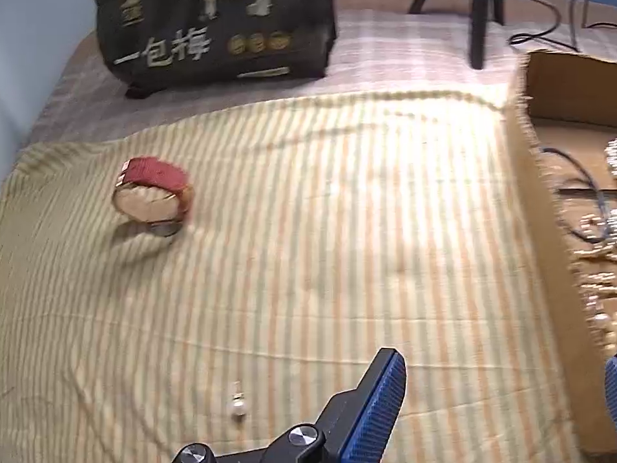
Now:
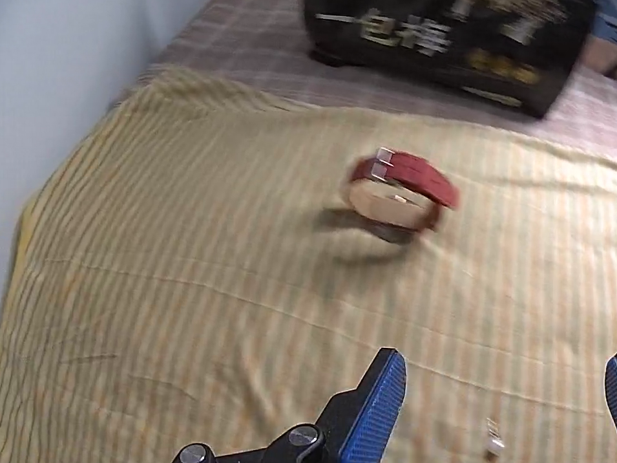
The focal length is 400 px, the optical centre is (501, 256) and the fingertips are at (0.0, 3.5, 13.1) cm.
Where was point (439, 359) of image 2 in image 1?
[191, 331]
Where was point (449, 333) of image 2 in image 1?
[200, 305]
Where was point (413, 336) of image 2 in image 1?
[173, 314]
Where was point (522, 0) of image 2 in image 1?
out of view
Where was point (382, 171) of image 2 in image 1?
[121, 179]
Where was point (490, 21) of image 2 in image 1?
[237, 8]
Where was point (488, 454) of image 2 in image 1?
[236, 417]
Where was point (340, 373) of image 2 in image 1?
[126, 358]
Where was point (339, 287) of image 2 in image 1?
[124, 286]
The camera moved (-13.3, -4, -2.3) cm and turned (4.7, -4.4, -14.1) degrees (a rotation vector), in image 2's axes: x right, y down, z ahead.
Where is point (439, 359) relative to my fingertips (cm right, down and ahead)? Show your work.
Same point in image 1: (191, 331)
Lens distortion: too large to triangulate
Depth ≈ 20.4 cm
Right of the camera ≈ -3.3 cm
Down from the camera ≈ 5.5 cm
Offset = (right, down, depth) - fingertips = (-3.3, 5.5, 20.4) - (0.0, 3.5, 13.1) = (-3.3, 2.0, 7.3) cm
Between the fingers? no
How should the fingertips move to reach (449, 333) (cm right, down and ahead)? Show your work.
Same point in image 1: (200, 305)
Lens distortion: too large to triangulate
Depth ≈ 21.3 cm
Right of the camera = (x - centre x) · depth / focal length = (449 - 501) · 21.3 / 400 = -2.8 cm
Down from the camera = (y - centre y) · depth / focal length = (333 - 256) · 21.3 / 400 = 4.1 cm
Offset = (right, down, depth) - fingertips = (-2.8, 4.1, 21.3) - (0.0, 3.5, 13.1) = (-2.8, 0.6, 8.2) cm
Between the fingers? no
